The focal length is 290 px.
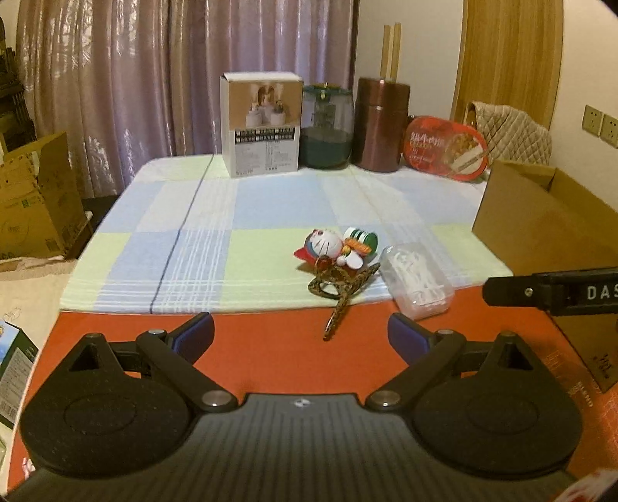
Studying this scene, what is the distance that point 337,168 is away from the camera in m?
0.57

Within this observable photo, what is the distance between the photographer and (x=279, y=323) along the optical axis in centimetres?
26.3

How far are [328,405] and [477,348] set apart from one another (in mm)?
57

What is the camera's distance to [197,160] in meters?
0.58

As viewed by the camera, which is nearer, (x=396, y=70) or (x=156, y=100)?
(x=396, y=70)

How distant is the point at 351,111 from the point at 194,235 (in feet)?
1.25

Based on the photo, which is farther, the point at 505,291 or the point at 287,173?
the point at 287,173

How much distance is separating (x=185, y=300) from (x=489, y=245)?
0.42 metres

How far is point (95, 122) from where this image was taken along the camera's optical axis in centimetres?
110.8

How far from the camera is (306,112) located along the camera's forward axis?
493 mm

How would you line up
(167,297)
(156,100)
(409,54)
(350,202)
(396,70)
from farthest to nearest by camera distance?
(156,100) > (396,70) > (409,54) > (350,202) > (167,297)

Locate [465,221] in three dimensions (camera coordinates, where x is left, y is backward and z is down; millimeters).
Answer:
(-279, -436, -41)

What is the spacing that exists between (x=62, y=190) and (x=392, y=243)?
1077 millimetres

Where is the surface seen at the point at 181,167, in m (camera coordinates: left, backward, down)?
(0.251, -0.547, -0.164)

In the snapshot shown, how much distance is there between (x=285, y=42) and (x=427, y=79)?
29.57 inches

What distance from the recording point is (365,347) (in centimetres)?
24.5

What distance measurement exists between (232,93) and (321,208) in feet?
0.79

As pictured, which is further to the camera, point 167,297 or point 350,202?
point 350,202

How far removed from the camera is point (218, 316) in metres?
0.26

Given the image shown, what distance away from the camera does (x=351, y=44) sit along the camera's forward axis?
3.713 ft

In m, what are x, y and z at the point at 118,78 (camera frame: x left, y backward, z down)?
(0.893, -1.017, -0.818)

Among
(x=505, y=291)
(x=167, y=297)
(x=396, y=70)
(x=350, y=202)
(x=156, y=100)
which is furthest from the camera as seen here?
(x=156, y=100)

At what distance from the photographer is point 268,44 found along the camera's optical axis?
1094 millimetres
